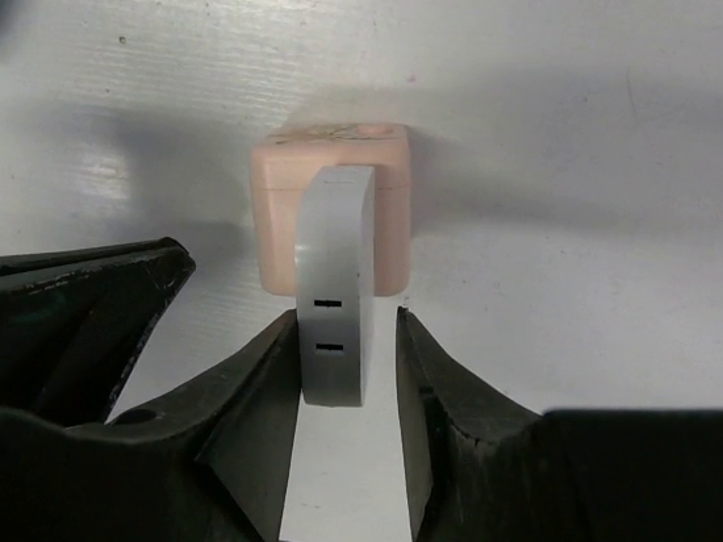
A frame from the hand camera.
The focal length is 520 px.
Relative to the camera, the spot at x=62, y=176 sits at a depth of 0.242 m.
Relative to the camera, the spot at x=413, y=336 sits at a depth of 0.121 m.
Relative to the camera, the spot at x=226, y=200 sits at a depth of 0.241 m.
